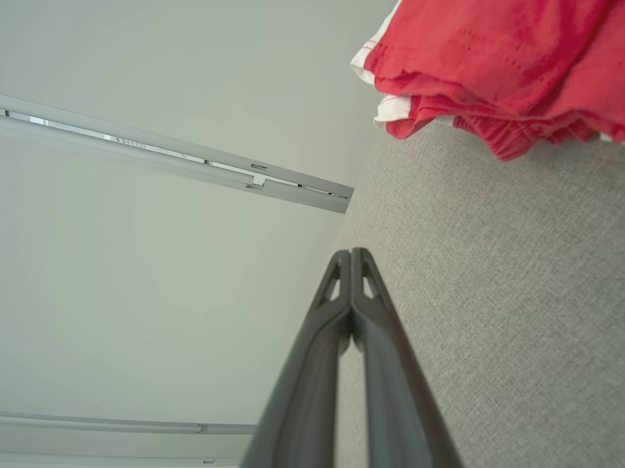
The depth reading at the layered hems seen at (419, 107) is 6 inches.
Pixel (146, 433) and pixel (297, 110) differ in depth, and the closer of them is pixel (297, 110).
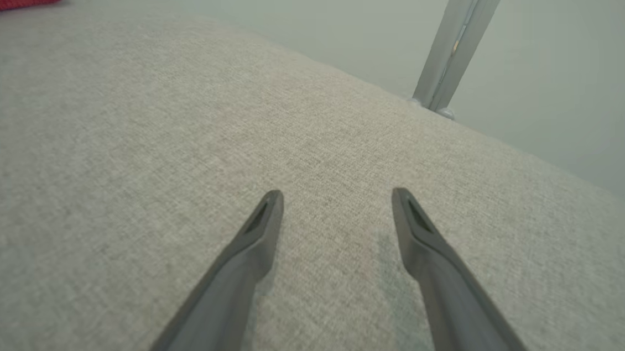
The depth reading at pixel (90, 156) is 5 inches.
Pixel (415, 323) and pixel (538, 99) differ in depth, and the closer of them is pixel (415, 323).
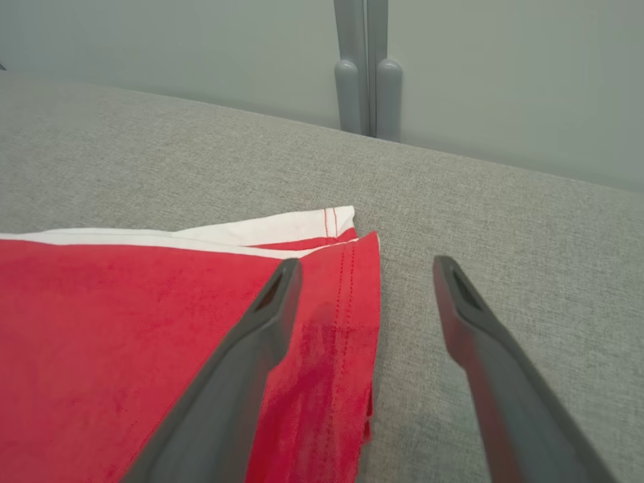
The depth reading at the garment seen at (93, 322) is 7 inches.
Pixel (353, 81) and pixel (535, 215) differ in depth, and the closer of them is pixel (535, 215).
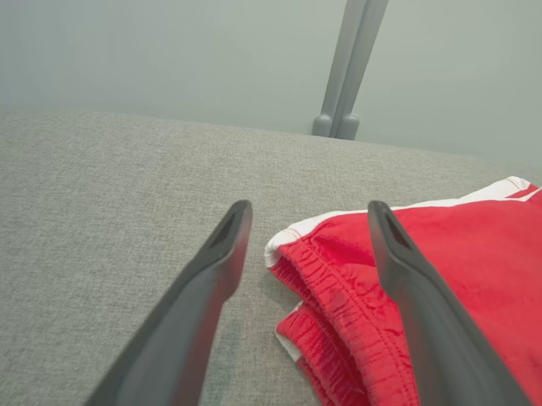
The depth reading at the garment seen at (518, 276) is 7 inches.
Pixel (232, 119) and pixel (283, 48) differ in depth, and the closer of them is pixel (283, 48).
